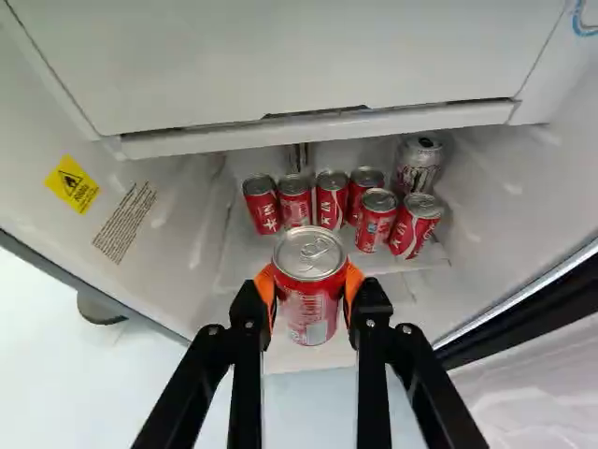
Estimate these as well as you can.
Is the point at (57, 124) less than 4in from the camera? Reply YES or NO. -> NO.
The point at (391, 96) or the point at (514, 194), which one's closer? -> point at (391, 96)
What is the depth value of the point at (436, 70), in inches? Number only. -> 6.1
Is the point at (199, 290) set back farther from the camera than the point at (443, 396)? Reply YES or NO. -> YES.
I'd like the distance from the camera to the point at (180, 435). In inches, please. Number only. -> 3.3
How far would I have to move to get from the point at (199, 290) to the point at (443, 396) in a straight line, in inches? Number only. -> 12.1
